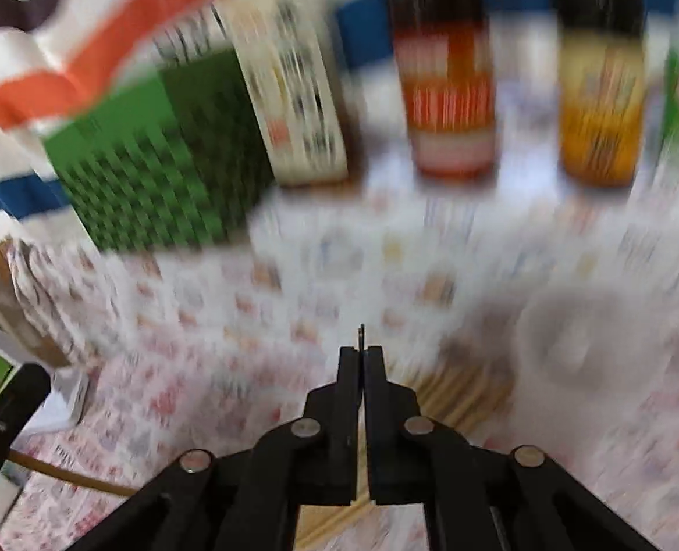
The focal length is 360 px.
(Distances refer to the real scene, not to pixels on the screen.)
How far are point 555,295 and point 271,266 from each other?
0.208 m

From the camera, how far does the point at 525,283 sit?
0.218m

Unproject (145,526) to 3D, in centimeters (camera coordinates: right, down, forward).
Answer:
(-4.0, 5.1, 5.1)

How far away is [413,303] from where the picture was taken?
257 mm

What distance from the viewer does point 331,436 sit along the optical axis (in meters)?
0.081

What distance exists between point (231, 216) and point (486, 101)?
182 mm

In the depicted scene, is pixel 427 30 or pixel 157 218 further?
pixel 157 218

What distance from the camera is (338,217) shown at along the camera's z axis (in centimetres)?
23.1

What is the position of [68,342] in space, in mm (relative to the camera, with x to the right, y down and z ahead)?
(-489, 123, 496)

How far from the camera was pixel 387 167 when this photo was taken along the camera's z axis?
266 millimetres

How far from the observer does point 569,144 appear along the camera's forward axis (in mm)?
178

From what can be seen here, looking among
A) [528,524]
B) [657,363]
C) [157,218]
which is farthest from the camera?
[157,218]

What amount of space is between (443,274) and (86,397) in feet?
1.438

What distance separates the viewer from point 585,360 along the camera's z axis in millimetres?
196

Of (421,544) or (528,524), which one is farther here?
(421,544)

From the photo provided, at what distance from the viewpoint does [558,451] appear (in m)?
0.188

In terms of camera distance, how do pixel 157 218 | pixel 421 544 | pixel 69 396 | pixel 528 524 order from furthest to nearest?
pixel 69 396 → pixel 157 218 → pixel 421 544 → pixel 528 524

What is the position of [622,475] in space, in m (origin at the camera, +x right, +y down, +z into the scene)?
(0.198, 0.146, 0.162)

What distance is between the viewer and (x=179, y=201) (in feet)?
0.721

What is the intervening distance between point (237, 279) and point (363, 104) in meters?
0.171

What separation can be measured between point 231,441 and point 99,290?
0.276 metres

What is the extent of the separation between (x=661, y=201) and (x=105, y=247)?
45.2 centimetres

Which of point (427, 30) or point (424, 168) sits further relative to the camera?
point (424, 168)
